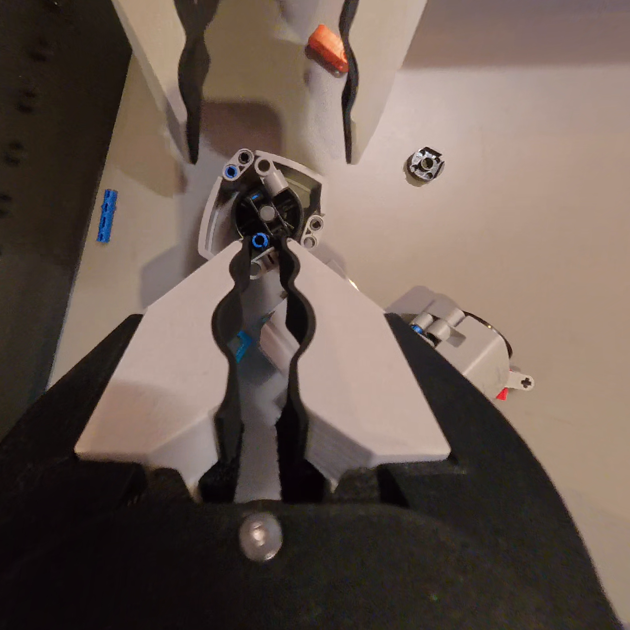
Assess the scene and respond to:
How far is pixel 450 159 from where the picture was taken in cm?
18.5

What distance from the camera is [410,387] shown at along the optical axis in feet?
0.264

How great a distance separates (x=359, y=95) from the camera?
0.119 m

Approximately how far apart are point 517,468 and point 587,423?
17.5 cm

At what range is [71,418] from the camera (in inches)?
2.56

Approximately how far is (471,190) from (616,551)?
193 millimetres

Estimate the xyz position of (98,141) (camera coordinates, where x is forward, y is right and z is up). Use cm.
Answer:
(14.9, -9.7, 7.8)

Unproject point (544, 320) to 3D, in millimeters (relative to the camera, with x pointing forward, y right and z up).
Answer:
(202, 110, -1)

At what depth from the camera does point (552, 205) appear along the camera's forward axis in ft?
0.645

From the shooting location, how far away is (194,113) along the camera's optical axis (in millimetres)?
124

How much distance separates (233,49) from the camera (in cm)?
16.0

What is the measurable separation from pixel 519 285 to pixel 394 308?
0.063 meters

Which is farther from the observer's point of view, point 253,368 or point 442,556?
point 253,368

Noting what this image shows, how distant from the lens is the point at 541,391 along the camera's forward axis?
0.675 feet

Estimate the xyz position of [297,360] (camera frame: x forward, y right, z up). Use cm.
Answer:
(8.3, -0.5, -0.9)

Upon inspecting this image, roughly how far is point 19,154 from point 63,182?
19mm

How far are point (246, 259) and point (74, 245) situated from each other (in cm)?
8.9

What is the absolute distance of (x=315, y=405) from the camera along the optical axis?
0.243ft

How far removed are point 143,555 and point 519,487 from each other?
57mm
